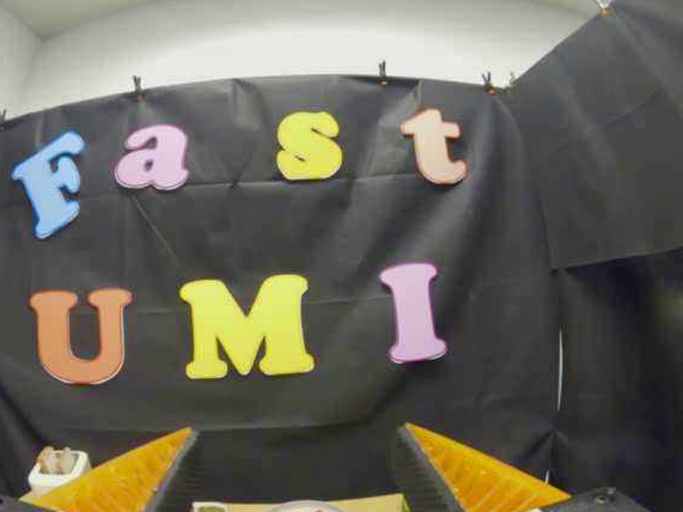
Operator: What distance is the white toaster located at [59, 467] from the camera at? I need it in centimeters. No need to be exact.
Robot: 53 cm
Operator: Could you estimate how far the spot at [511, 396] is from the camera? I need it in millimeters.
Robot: 994 mm
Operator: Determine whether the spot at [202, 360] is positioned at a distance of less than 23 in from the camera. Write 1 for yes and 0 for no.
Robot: 0
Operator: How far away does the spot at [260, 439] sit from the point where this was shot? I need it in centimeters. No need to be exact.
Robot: 89 cm
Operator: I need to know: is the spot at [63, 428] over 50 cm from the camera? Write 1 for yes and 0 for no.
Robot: 1
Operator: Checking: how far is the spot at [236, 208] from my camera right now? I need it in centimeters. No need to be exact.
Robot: 103 cm
